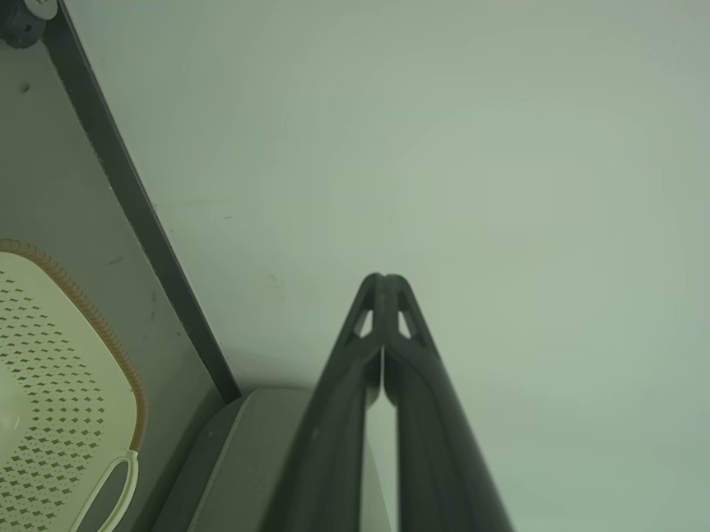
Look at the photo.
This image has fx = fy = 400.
Which one is closer to the lens, point 73,336 or point 174,26, in this image?
=> point 73,336
What distance separates point 291,267 from the camera, in cm? Number only.
=> 69.2
What's the depth of point 38,282 in this frame, in cm? Number only.
=> 38.9
Compute the depth of point 582,58 in camera coordinates. Report lengths in cm. Number only.
=> 45.1
Measure point 582,58 to point 280,77, straight line. Report lengths in cm. Number only.
=> 37.2
how far is point 291,267 from point 38,282 in real life
Report lengths in cm. Number only.
=> 36.1
Give an estimate of the distance between point 473,187 and point 174,26. Report lengths in cm. Number only.
=> 44.2
At what distance from the camera does point 280,77 appear, in cm? Number only.
=> 52.2
